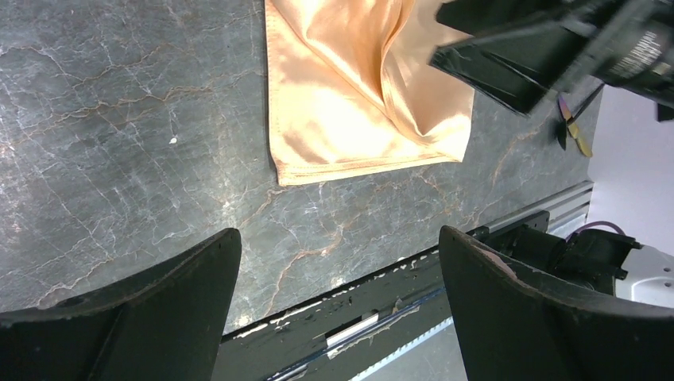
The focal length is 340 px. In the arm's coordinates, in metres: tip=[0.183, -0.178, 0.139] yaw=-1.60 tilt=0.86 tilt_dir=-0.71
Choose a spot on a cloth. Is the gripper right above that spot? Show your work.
Cloth: pixel (370, 111)
Where the gripper would land: (233, 181)
Gap right in the picture ≈ 0.128 m
Gap up in the picture ≈ 0.048 m
Picture right, in the arm's axes = (cos(yaw), sin(yaw)) = (cos(-1.60), sin(-1.60)) = (-0.029, -1.000)
Picture up, in the arm's axes = (-sin(yaw), cos(yaw)) = (1.000, -0.029)
Move = gap right * picture right + gap up * picture up = 0.128 * (-0.029, -1.000) + 0.048 * (1.000, -0.029) = (0.044, -0.129) m
Goal = tip + move = (0.183, -0.178) + (0.044, -0.129) = (0.227, -0.307) m
Distance to move = sqrt(0.044^2 + (-0.129)^2) = 0.136 m
Lined up (within 0.02 m)? 0.136 >= 0.02, so no
